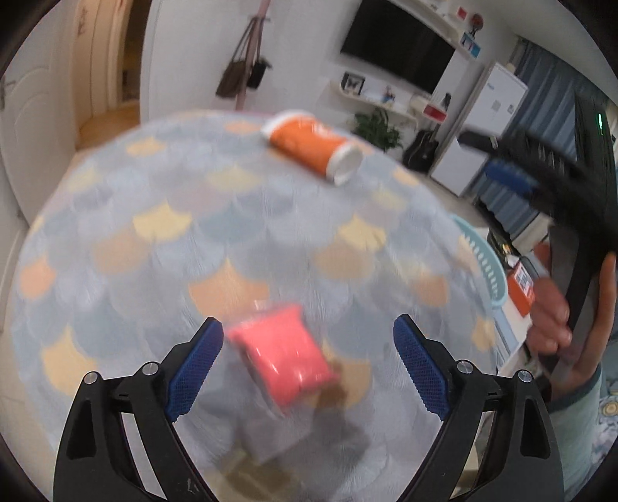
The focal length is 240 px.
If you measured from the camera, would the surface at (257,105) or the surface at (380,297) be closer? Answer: The surface at (380,297) is closest.
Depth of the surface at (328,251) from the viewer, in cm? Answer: Looks like 20.8 centimetres.
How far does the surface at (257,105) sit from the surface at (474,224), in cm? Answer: Estimated: 241.8 centimetres.
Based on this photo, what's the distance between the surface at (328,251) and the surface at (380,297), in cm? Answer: I get 6.0 centimetres.
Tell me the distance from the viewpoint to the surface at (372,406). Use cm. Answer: It's roughly 13.5 centimetres from the lens.
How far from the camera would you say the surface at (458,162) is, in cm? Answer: Close to 209.8 centimetres.
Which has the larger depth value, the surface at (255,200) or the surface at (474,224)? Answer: The surface at (474,224) is further.
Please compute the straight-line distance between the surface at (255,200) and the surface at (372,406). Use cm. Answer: Somewhere around 20.3 centimetres.
